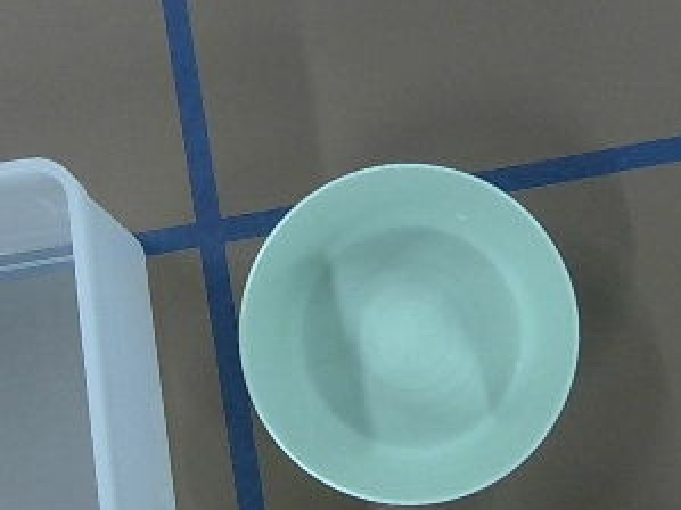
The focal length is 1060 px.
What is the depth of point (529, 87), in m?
0.426
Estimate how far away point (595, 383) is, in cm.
41.2
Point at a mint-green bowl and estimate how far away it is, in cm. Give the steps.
Pixel: (408, 317)
Opposite edges: (408, 165), (408, 504)
Apparent size = 504 − 165 = 339 px
Actual size ≈ 12.0 cm
Depth = focal length × actual size ÷ apparent size = 1060 × 12.0 ÷ 339 = 37.5 cm
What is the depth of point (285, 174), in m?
0.425
